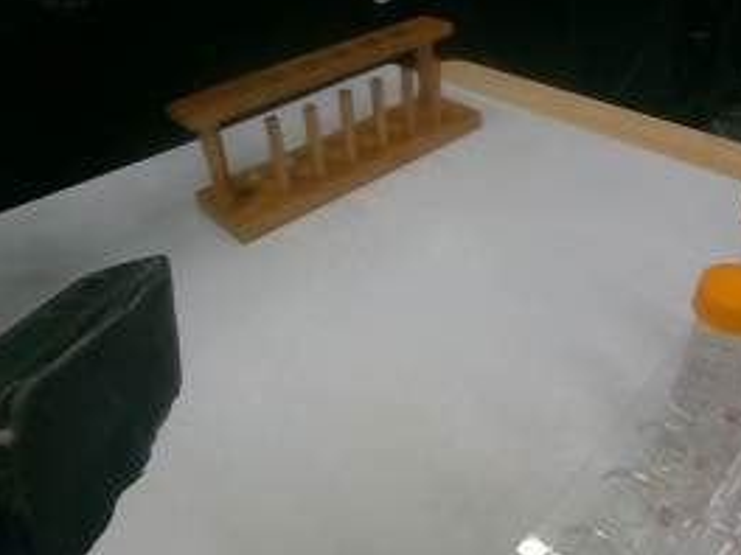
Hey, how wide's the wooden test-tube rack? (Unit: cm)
around 9.9 cm
